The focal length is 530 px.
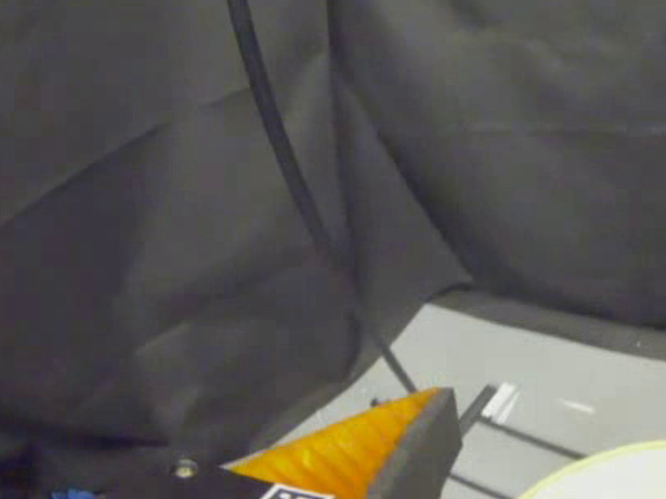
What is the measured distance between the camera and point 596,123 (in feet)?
2.447

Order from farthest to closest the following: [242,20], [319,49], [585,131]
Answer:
[319,49] → [585,131] → [242,20]

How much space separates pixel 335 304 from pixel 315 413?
295 millimetres

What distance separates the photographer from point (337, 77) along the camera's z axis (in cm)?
104.9

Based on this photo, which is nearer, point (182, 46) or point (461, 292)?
point (182, 46)

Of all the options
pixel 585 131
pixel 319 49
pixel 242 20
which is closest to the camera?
pixel 242 20

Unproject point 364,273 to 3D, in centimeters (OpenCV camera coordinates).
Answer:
(7.1, 6.0, 121.1)

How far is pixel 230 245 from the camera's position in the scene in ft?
3.251

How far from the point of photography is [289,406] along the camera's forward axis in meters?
1.182

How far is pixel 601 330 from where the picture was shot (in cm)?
96.3

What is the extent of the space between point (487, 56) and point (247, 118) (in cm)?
45.8

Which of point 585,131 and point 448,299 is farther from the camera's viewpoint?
point 448,299

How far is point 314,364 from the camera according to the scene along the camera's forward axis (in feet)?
3.917

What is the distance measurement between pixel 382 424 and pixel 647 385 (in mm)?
892

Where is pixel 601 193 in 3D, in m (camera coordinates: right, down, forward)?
(0.466, -0.105, 0.820)

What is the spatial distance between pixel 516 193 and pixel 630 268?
0.916ft

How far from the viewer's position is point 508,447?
87.6 cm

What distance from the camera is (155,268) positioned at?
922mm

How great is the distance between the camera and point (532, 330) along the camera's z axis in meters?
1.044

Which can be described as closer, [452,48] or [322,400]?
[452,48]

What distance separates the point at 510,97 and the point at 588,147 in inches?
6.77

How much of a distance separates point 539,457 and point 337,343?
534 millimetres

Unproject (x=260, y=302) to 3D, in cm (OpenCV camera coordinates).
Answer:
(-15.5, 12.3, 106.7)
